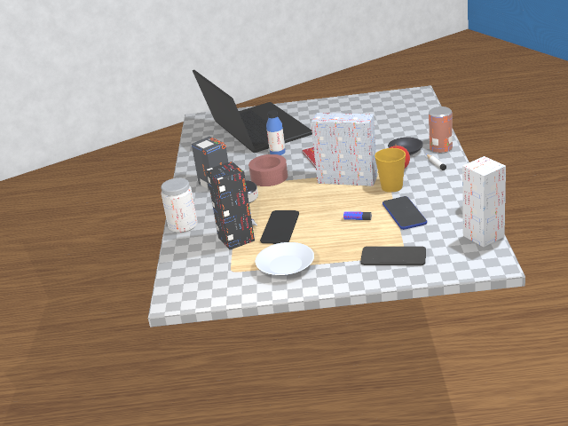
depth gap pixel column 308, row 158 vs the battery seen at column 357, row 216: 0.35 metres
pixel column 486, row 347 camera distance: 2.95 metres
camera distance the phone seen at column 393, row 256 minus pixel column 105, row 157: -2.66 metres
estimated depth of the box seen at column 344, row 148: 2.30 metres
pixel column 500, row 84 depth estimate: 4.92 metres
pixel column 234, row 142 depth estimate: 2.69 metres
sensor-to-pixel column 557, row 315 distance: 3.05 metres
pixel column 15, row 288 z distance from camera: 3.61 metres
